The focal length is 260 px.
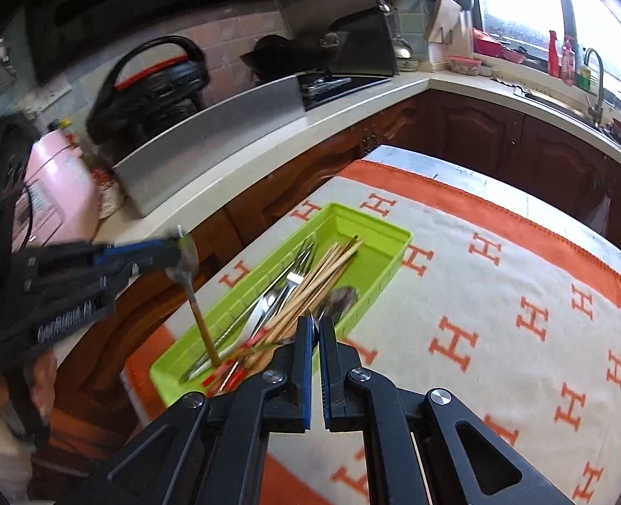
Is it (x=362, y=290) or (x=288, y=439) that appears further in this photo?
(x=362, y=290)

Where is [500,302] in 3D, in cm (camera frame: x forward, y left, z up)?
(23.3, -21.9, -5.6)

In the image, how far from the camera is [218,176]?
339 millimetres

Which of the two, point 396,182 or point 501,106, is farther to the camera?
point 501,106

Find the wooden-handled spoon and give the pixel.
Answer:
(203, 329)

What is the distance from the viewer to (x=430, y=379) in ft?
0.659

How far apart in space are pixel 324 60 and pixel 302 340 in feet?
2.430

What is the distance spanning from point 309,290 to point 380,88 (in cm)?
60.0

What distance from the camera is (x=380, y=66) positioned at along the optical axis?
0.696 metres

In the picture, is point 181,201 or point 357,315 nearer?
point 357,315

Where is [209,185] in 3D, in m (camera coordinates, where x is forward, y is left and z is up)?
(0.325, 0.139, 0.092)

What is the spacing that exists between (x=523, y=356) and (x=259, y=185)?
441mm

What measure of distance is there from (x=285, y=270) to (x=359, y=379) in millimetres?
234

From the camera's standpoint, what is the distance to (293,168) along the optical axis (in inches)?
17.68

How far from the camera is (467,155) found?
2.546ft

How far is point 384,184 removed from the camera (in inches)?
16.51

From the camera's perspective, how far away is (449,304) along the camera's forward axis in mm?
249

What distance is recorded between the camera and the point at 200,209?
0.325 meters
